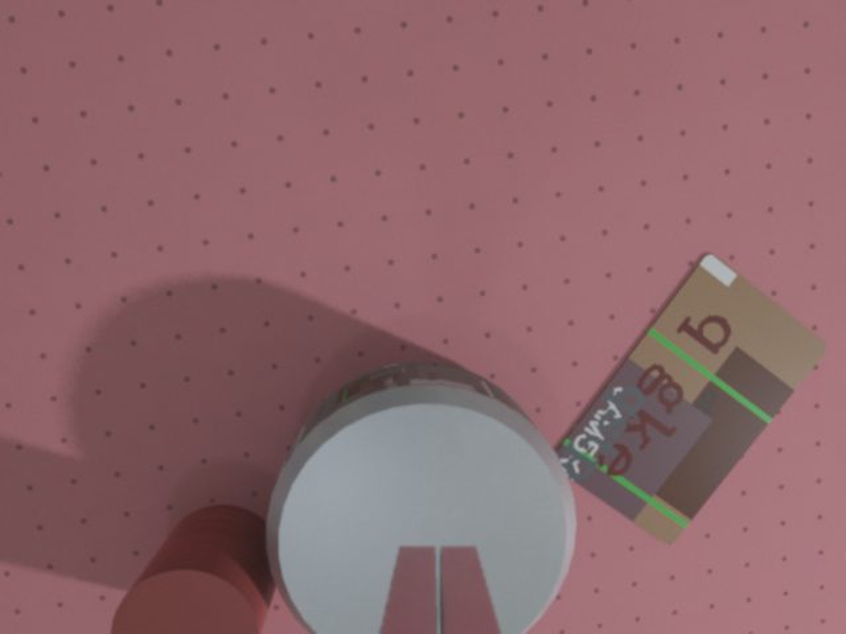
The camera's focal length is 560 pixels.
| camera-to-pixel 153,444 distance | 17.5cm. |
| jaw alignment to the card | Right 8.5cm and up 0.8cm. |
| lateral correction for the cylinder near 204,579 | Left. |
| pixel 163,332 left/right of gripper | Left. |
